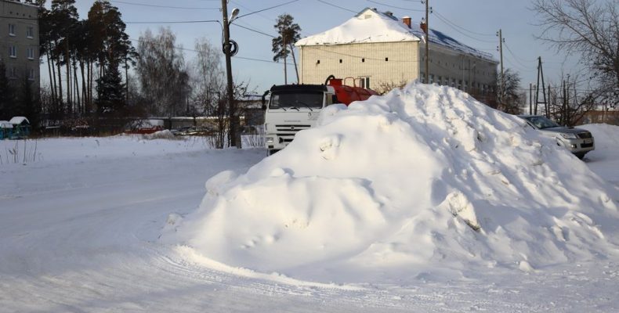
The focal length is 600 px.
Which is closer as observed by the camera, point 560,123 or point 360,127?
point 360,127

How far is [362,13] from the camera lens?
58938 millimetres

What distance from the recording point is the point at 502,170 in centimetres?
898

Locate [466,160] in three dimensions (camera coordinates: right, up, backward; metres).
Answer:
(2.37, -0.05, -9.01)

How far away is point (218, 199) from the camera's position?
29.2 ft

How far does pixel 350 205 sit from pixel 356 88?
1486cm

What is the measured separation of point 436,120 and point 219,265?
14.7ft

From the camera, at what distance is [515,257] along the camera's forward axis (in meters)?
7.04

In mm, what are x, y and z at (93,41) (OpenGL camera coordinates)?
(-23472, 12482, -64875)

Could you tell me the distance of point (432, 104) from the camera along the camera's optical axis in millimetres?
10188

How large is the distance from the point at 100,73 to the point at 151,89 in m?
6.75

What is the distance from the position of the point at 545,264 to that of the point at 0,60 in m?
61.8

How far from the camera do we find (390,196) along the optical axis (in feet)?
26.5

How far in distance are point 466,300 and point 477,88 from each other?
66643mm

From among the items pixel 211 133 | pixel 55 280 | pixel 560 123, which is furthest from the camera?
pixel 560 123

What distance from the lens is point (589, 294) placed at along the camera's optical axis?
224 inches

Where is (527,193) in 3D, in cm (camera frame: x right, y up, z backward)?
(319, -54, -872)

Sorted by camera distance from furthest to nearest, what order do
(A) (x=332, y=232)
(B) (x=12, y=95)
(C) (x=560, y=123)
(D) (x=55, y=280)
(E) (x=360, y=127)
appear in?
(B) (x=12, y=95), (C) (x=560, y=123), (E) (x=360, y=127), (A) (x=332, y=232), (D) (x=55, y=280)

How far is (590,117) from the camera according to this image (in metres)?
66.2

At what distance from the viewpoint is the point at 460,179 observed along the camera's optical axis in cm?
847

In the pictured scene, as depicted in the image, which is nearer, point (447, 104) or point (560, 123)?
point (447, 104)

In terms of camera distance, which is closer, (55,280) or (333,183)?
(55,280)

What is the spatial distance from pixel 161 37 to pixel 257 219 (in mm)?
70434
